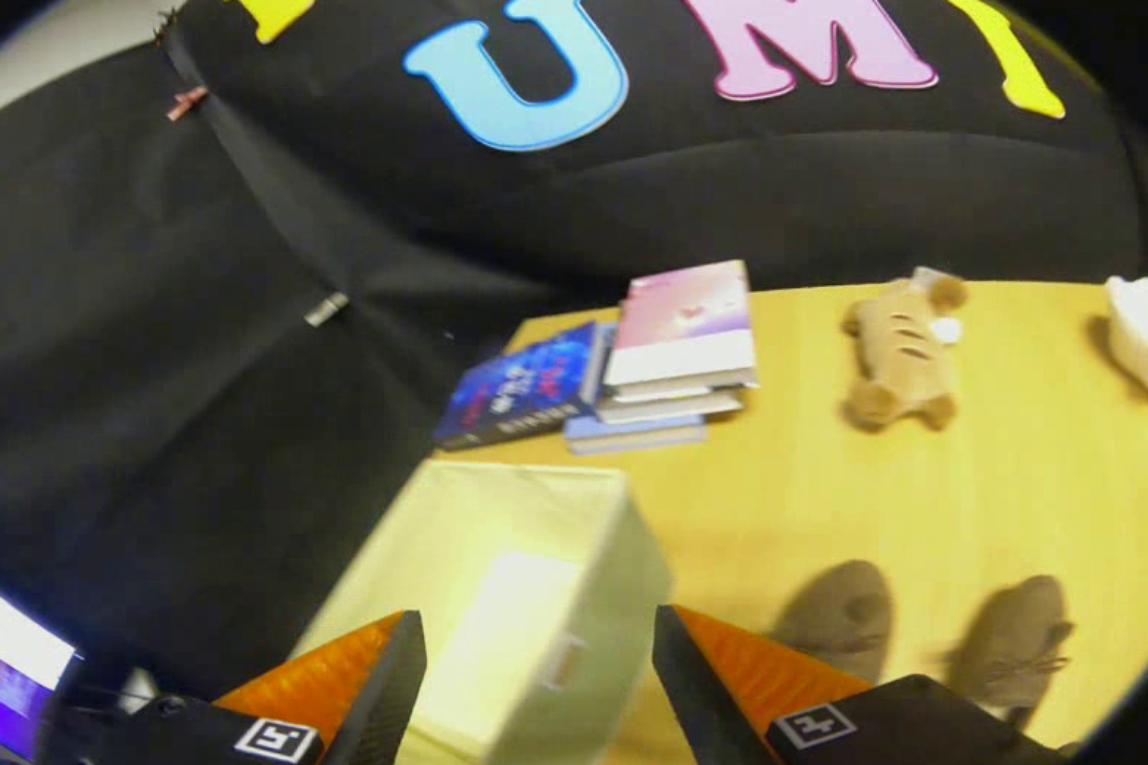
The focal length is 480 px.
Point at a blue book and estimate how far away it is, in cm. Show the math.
Pixel: (593, 436)
Edge pixels: (565, 435), (705, 432)
Size in pixels = √((705 − 565)² + (435 − 432)²) = 140 px
Physical size ≈ 16.2 cm
Distance = focal length × physical size ÷ size in pixels = 480 × 16.2 ÷ 140 = 55.5 cm
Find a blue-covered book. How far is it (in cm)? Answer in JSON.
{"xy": [529, 387], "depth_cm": 63.9}
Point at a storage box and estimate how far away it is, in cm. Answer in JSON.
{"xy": [508, 549], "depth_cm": 48.4}
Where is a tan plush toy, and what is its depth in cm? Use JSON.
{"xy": [901, 325], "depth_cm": 41.3}
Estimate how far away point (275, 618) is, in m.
0.788
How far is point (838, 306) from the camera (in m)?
0.578
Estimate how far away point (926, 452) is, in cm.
35.3
